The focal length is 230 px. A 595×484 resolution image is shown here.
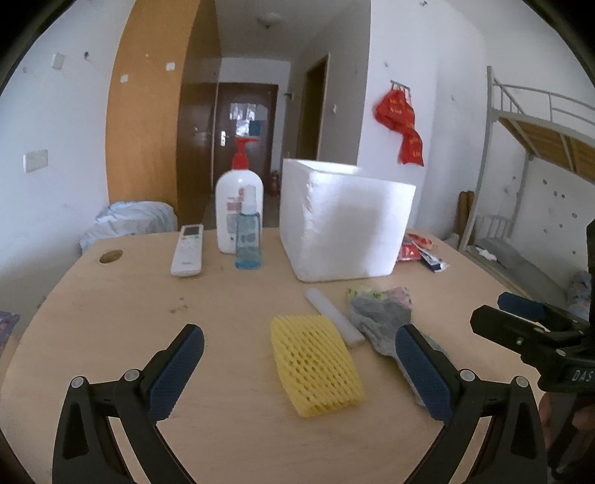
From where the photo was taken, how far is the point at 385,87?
4.134 feet

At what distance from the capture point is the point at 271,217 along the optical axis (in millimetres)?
2860

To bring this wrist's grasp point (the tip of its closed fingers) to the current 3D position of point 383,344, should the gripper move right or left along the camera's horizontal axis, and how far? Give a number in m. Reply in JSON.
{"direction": "right", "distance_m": 0.093}

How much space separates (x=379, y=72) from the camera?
1.191 metres

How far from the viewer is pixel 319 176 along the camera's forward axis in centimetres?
26.4

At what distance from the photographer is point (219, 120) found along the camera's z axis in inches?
124.58

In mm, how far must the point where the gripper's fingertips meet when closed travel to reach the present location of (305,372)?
78

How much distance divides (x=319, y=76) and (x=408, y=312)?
2.964 m

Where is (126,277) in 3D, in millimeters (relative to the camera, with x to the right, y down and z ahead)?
(-281, 31, 296)

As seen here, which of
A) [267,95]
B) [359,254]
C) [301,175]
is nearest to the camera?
[301,175]

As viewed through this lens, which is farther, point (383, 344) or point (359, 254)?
point (359, 254)

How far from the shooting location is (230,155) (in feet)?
11.546

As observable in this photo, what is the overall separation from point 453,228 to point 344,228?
2.471m

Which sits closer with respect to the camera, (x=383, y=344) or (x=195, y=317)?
(x=383, y=344)

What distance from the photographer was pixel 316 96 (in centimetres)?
232.4

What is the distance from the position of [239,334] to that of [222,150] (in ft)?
12.905

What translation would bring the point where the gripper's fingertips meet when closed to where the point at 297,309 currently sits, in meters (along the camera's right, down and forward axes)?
(-0.002, 0.030, 0.156)

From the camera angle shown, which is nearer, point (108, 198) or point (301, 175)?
point (301, 175)

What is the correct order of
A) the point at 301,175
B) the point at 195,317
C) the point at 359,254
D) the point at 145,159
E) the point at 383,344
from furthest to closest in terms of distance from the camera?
the point at 145,159, the point at 359,254, the point at 301,175, the point at 195,317, the point at 383,344

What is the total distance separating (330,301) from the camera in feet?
1.010

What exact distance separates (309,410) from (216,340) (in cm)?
12.6

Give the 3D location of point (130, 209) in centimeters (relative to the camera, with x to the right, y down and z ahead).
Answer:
(-113.3, -33.1, 121.3)

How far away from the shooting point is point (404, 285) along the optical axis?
0.357 m

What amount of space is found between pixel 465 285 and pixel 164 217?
154.8 cm

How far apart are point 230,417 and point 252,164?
4.038m

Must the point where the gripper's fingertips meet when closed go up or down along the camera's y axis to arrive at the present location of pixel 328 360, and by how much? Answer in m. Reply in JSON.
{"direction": "down", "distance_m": 0.057}

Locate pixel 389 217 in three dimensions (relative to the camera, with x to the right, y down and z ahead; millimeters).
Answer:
(134, -61, 317)
